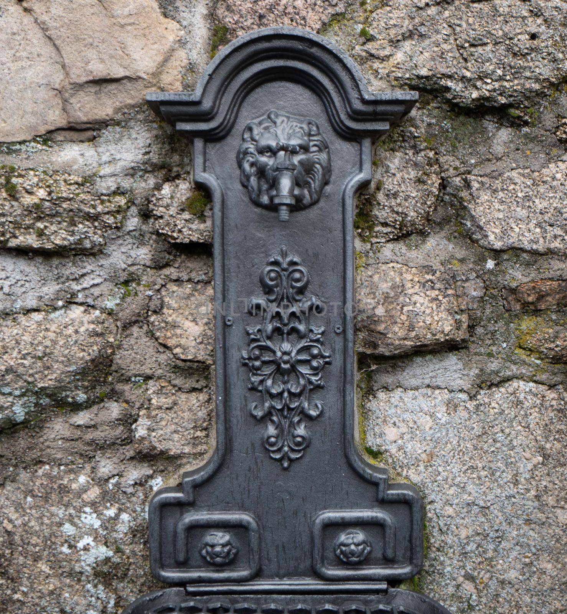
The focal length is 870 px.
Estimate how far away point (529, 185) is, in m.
1.039
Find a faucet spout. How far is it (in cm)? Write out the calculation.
Pixel: (284, 187)
Edges: (283, 221), (286, 151)
Size in pixels = sqrt((286 - 283)^2 + (221 - 151)^2) = 70 px
Actual size: about 7.8 cm
Depth = focal length * actual size / size in pixels = 870 * 7.8 / 70 = 96.9 cm
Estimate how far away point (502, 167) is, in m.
1.043
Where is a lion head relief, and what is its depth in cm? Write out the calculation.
Pixel: (284, 161)
Edges: (264, 115), (302, 207)
Size in pixels = sqrt((302 - 264)^2 + (207 - 115)^2) = 100 px
Actual size: about 11.3 cm
Depth = focal length * actual size / size in pixels = 870 * 11.3 / 100 = 98.3 cm
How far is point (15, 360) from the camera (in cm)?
102.2
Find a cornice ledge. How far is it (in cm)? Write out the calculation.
Pixel: (282, 66)
Edges: (148, 93), (416, 93)
Size in pixels = 416 - 148 = 268 px
Actual size: about 30.1 cm
Depth = focal length * actual size / size in pixels = 870 * 30.1 / 268 = 97.7 cm
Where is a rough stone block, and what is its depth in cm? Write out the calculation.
Pixel: (407, 311)
Edges: (360, 304), (466, 317)
Size in pixels = sqrt((466 - 360)^2 + (317 - 304)^2) = 107 px
Actual size: about 12.8 cm
Depth = focal length * actual size / size in pixels = 870 * 12.8 / 107 = 104.1 cm
